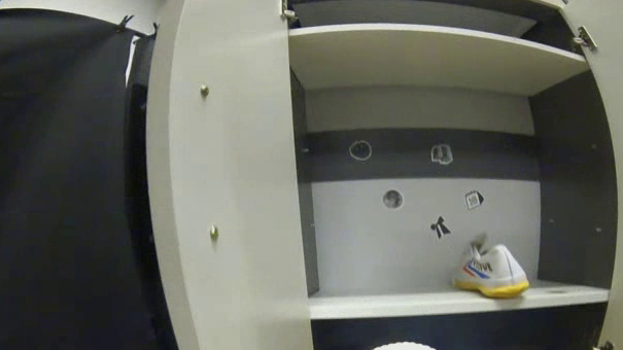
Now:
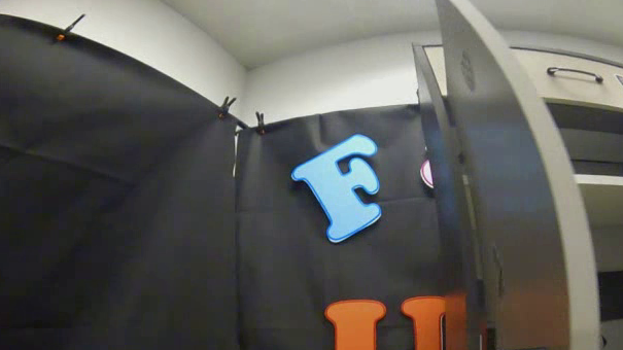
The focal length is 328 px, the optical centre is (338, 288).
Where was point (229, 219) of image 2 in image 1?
[116, 117]
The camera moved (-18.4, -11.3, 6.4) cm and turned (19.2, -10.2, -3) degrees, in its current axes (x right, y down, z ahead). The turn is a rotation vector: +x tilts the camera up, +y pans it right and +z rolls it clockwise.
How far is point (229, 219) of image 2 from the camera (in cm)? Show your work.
Match in image 1: (116, 117)
Lens distortion: too large to triangulate
Depth by eye ≈ 89.9 cm
